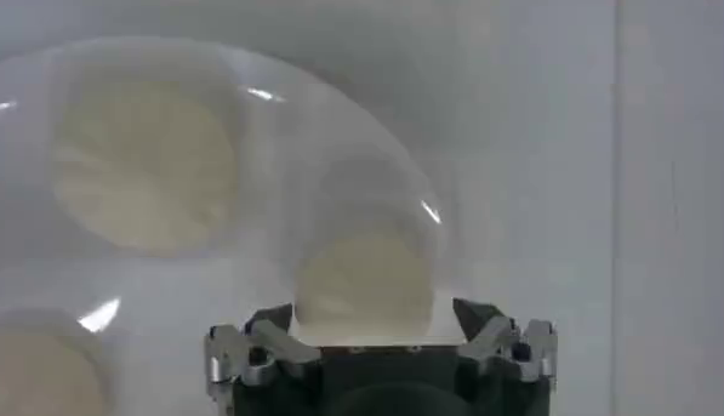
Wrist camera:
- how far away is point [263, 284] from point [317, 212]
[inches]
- about 2.0 in
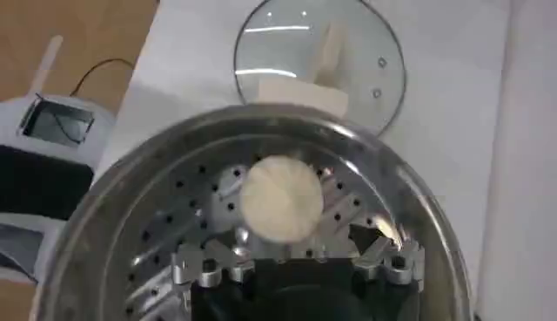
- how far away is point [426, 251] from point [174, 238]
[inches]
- about 8.5 in
